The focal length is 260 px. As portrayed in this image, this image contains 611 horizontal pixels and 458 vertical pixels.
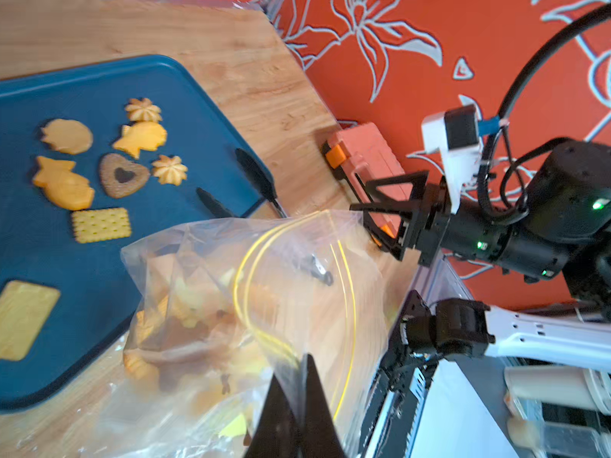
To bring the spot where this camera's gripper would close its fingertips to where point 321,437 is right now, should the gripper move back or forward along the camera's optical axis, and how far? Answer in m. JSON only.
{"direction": "back", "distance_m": 0.034}

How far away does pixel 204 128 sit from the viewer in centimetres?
40.2

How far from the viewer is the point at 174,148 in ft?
1.174

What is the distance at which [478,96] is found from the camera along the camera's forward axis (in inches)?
21.22

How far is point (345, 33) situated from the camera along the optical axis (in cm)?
62.5

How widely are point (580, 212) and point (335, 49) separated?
62.4cm

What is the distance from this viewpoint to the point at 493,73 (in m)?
0.509

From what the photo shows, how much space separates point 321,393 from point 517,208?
0.279 metres

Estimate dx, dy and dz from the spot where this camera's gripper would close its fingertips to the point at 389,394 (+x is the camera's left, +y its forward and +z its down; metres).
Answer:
(-0.144, 0.351, 0.215)

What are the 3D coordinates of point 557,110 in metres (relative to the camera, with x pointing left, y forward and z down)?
(-0.467, 0.481, -0.206)

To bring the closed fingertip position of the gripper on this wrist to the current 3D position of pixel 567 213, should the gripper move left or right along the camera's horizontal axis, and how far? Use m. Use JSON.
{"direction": "right", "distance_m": 0.226}

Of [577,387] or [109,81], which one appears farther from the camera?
[577,387]

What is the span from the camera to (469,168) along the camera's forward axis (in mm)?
262

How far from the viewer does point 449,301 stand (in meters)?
0.464

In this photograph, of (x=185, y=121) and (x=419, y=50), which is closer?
(x=185, y=121)

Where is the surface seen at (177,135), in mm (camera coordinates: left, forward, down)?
(188, 368, -129)

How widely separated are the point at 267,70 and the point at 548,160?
1.694 ft

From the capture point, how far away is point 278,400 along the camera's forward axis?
7.3cm

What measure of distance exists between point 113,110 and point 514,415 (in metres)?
1.011

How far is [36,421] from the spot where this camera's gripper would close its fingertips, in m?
0.268

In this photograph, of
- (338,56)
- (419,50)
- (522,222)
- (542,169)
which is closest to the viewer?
(542,169)

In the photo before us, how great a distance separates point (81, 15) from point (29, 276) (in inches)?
13.70

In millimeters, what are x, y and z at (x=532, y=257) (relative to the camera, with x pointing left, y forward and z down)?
(-227, 264, 27)

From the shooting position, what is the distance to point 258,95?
0.509 m

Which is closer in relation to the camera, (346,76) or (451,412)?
(451,412)

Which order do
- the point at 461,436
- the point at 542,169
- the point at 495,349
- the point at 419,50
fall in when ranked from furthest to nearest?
the point at 419,50
the point at 461,436
the point at 495,349
the point at 542,169

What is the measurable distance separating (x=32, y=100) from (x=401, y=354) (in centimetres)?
63.2
